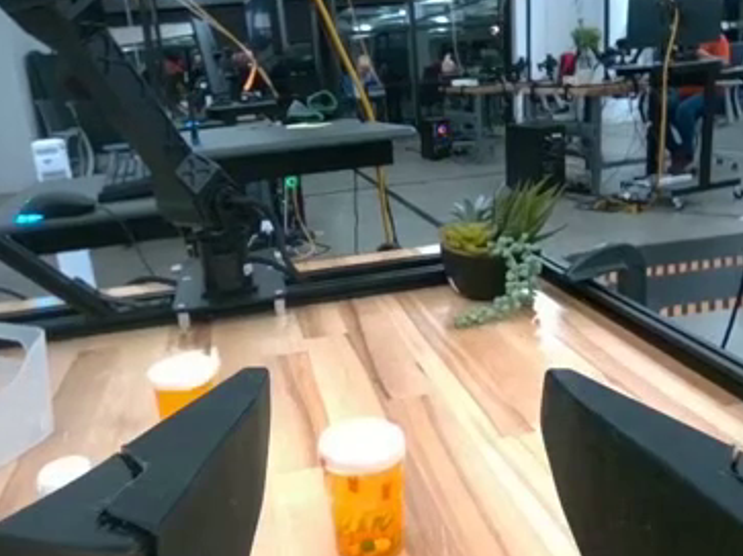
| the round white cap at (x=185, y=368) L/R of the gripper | Left |
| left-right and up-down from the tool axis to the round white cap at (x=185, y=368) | Left: 5.1 inches, then down: 6.7 inches |
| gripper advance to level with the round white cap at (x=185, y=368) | 12.7 inches |
